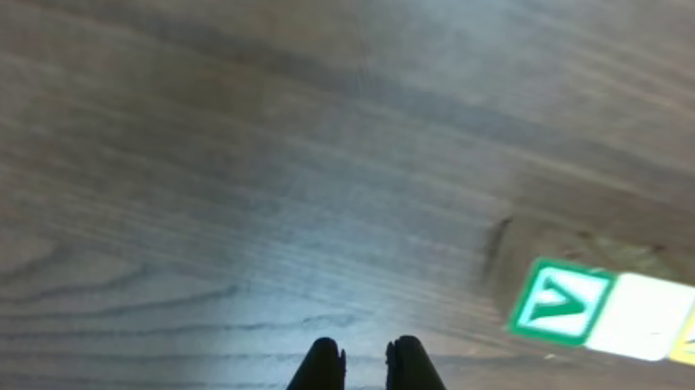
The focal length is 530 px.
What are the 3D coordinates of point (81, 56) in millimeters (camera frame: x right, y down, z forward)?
(-86, -45, 172)

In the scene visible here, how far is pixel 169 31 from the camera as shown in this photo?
0.169 meters

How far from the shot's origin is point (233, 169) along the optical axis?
0.615 feet

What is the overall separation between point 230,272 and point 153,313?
0.036m

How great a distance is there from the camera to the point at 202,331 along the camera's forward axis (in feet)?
0.698

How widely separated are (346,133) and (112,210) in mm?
89

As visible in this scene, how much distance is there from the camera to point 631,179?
19.1 cm

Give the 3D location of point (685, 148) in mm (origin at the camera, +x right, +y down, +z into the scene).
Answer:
(122, -17, 187)

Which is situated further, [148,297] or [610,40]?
[148,297]

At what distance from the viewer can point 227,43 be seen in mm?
171

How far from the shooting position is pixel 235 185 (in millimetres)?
190

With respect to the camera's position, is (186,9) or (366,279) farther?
(366,279)

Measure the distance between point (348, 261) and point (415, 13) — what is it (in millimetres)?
92

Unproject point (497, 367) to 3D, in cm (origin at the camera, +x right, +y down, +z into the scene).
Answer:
(6.3, 7.2, 22.3)

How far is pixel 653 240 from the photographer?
0.660ft

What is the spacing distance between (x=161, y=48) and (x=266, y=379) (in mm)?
136

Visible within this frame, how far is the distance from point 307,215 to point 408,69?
0.207ft

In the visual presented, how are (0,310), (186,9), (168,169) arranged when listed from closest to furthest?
1. (186,9)
2. (168,169)
3. (0,310)

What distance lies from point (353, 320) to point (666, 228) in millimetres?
125

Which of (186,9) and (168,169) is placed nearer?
(186,9)

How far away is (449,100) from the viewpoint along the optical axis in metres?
0.179

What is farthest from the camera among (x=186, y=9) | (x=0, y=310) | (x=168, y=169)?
(x=0, y=310)

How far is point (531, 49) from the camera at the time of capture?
17.3 centimetres
